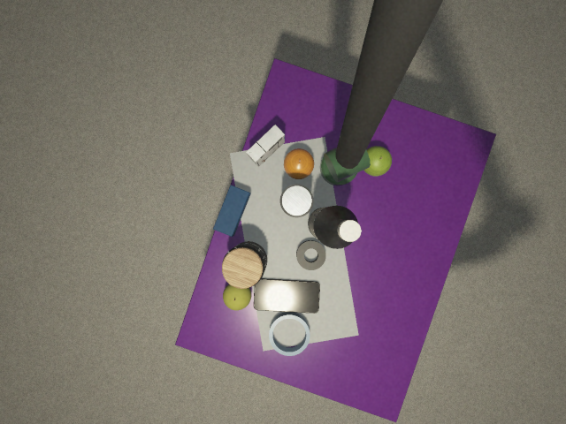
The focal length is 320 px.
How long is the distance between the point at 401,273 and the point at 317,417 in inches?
40.12

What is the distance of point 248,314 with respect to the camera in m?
0.741

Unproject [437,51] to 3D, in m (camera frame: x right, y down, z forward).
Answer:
(0.682, -0.709, 1.400)

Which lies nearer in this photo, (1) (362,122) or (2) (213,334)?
(1) (362,122)

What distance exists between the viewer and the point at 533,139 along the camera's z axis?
139.5cm

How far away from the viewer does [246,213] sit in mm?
741

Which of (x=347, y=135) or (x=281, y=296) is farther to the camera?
(x=281, y=296)

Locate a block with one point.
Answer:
(232,210)

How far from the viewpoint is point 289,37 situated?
140.6 cm

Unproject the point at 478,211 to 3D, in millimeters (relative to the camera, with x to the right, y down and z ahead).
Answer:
(863, -2, 1396)

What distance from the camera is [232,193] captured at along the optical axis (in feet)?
2.319

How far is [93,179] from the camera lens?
141.2 cm

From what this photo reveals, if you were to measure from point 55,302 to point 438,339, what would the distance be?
67.17 inches

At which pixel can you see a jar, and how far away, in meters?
[244,265], 0.625 meters

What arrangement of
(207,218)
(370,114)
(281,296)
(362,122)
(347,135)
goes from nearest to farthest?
(370,114)
(362,122)
(347,135)
(281,296)
(207,218)

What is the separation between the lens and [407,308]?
738mm

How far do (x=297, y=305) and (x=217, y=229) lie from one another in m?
0.253

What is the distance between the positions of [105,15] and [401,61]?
1624mm

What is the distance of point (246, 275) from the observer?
0.625 m

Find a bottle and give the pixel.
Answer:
(332,226)
